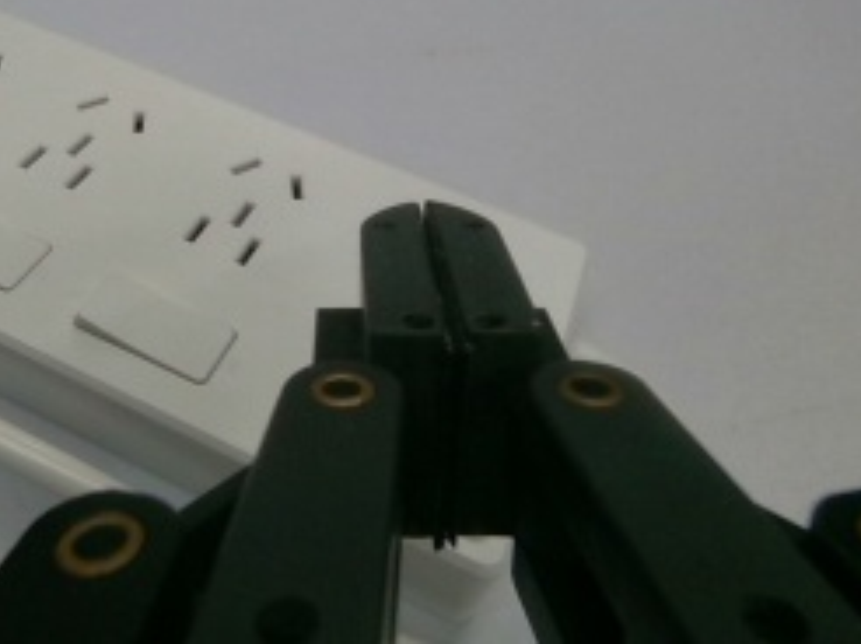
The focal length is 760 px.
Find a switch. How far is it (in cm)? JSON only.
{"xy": [127, 316], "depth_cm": 14.8}
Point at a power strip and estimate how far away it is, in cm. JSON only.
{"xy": [71, 225], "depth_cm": 16.3}
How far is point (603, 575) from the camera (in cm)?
5.8
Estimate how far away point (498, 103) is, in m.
0.256
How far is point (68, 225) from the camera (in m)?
0.163
